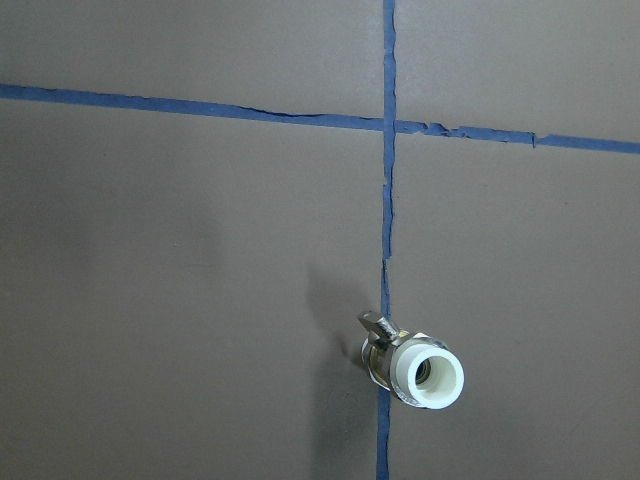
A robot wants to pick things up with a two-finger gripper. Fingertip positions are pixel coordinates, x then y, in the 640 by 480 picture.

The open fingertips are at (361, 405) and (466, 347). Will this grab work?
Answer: Yes

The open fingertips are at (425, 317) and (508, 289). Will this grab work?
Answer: No

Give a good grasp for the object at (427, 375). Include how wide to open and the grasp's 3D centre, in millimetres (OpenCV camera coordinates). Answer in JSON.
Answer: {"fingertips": [[362, 366], [450, 339]], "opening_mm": 57, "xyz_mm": [52, 66, 278]}

